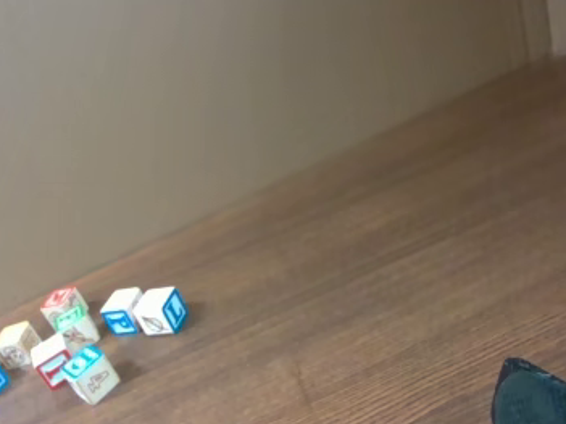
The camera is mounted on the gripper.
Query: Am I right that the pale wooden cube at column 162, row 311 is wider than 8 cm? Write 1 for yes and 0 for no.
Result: 0
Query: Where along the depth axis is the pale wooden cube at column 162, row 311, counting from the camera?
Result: 45 cm.
